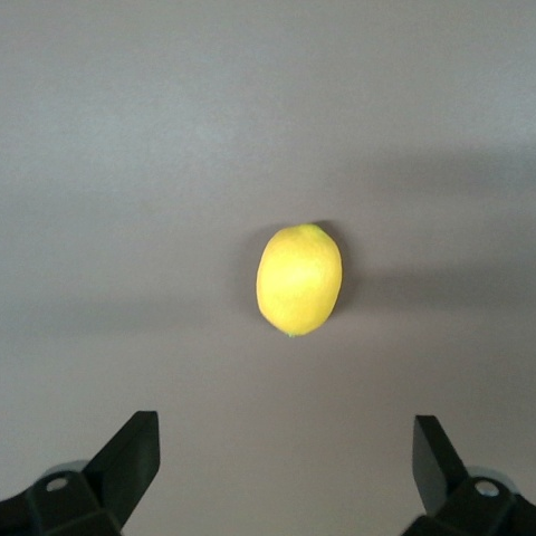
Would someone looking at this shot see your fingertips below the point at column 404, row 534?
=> no
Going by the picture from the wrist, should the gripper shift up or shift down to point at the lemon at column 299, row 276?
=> up
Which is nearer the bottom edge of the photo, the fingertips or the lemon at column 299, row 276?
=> the fingertips
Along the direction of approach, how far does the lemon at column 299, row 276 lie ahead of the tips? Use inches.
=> 5.4 inches
